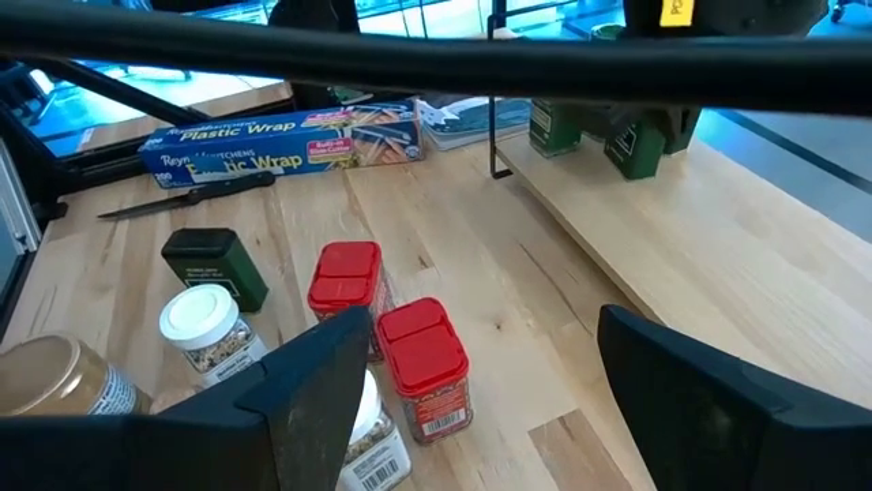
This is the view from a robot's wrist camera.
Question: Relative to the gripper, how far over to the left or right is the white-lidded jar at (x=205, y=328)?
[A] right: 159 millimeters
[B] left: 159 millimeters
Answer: B

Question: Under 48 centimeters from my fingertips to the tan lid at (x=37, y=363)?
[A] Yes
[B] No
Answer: A

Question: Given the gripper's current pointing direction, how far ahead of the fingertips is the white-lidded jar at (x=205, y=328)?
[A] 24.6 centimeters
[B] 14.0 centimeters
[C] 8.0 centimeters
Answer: B

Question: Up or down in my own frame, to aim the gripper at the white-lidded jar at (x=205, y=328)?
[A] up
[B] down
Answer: B

